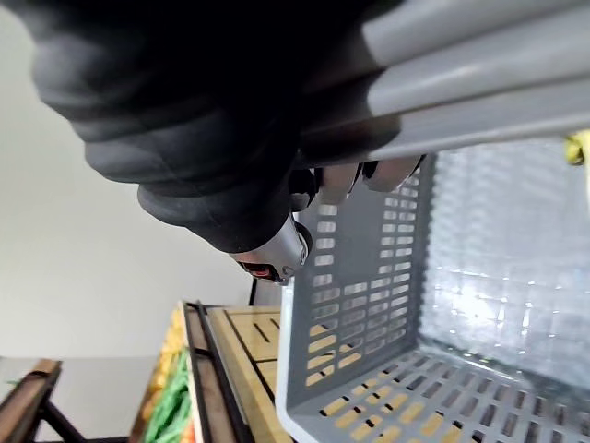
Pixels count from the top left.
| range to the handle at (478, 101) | 0.057m. |
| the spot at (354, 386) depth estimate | 0.273m. |
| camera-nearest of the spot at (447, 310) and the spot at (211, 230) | The spot at (211, 230). |
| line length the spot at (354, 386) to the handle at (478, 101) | 0.281m. |
